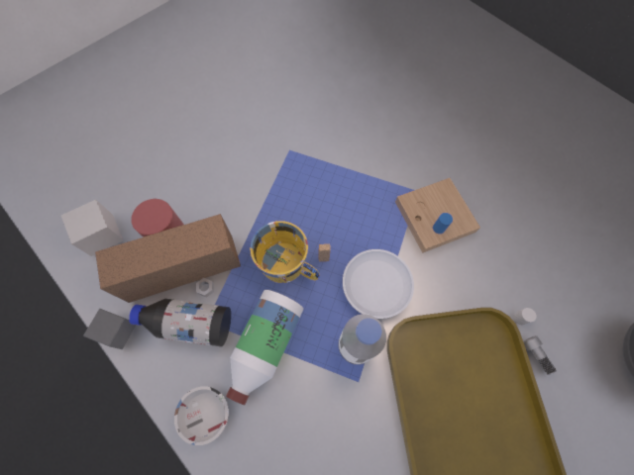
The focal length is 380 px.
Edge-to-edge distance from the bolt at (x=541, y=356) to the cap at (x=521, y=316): 2.0 cm
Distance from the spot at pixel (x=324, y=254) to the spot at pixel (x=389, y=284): 11.9 cm
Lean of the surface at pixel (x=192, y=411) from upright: 89°
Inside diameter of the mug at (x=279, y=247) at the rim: 8.2 cm
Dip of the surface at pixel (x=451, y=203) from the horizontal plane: 0°
